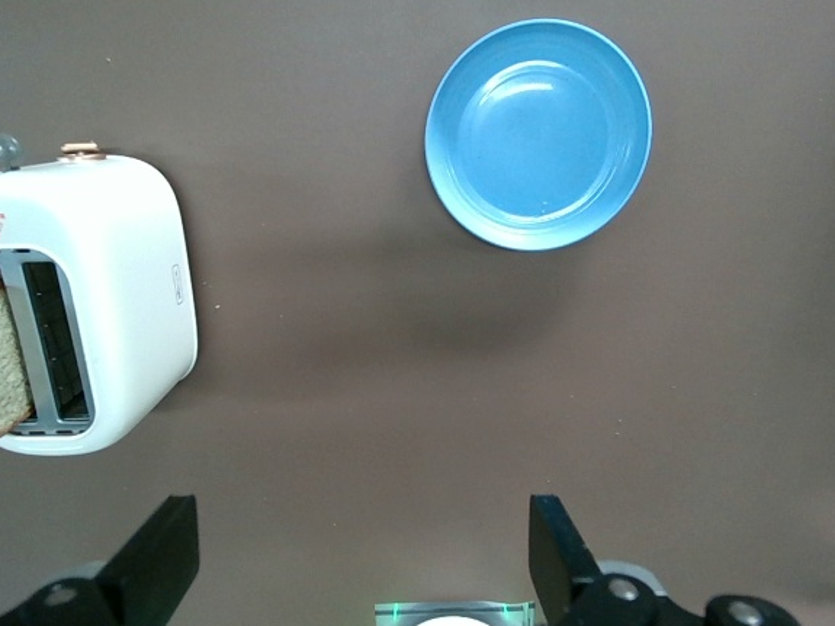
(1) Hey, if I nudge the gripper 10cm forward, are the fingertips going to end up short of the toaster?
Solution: Yes
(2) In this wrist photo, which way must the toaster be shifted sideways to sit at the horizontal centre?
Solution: right
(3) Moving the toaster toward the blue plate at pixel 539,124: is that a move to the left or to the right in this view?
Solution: right
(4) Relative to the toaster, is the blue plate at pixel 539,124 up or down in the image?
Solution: up
